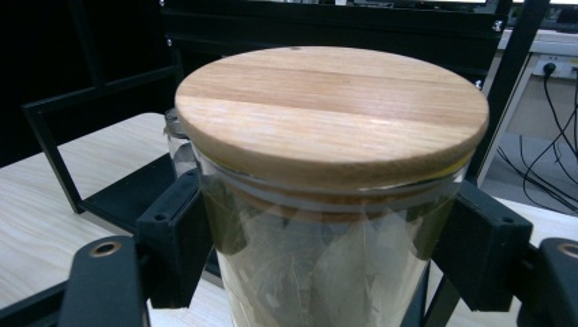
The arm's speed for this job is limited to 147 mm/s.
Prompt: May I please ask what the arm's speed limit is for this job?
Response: The arm's speed limit for this job is 147 mm/s.

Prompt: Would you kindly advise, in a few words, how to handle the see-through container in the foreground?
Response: Grip gently and keep upright.

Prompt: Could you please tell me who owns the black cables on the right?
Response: I'm sorry, but I can't tell who owns the cables from a photo.

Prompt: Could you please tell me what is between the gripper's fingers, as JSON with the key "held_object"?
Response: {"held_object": "clear jar with a round wooden lid"}

Prompt: What depth does the camera see the spot at (216, 301) at?
Response: 0.264 metres

Prompt: Which one is closer to the lens, the round wooden lid located at (333, 108) or the spot at (81, 36), in this image?
Response: The round wooden lid located at (333, 108)

